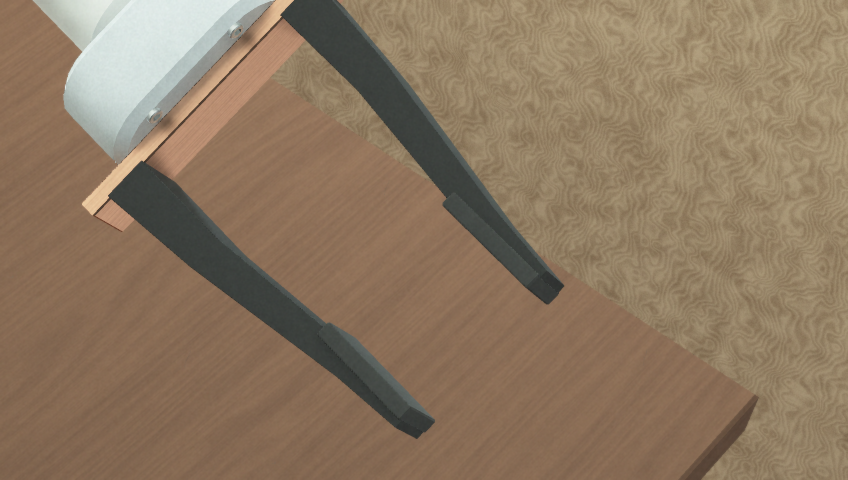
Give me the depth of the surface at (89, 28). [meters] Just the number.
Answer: 0.78
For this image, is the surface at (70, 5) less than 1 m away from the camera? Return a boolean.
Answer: True
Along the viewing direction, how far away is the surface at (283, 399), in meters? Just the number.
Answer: 1.20
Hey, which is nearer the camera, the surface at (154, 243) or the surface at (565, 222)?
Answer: surface at (154, 243)
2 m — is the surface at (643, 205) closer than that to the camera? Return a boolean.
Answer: True
